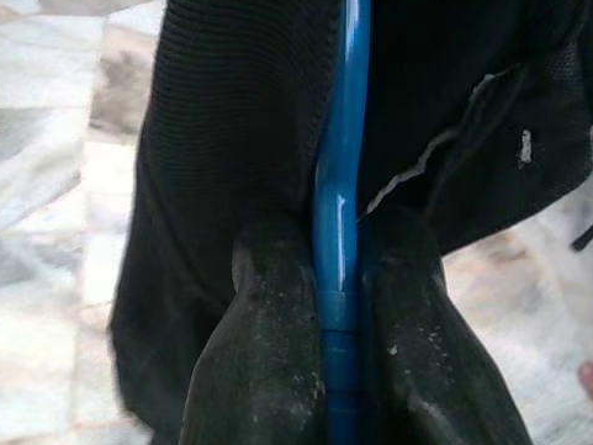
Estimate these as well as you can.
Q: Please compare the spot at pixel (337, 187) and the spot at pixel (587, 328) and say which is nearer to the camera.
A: the spot at pixel (337, 187)
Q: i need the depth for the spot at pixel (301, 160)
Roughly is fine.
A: 90 millimeters
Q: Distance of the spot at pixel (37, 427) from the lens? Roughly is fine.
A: 720 millimeters
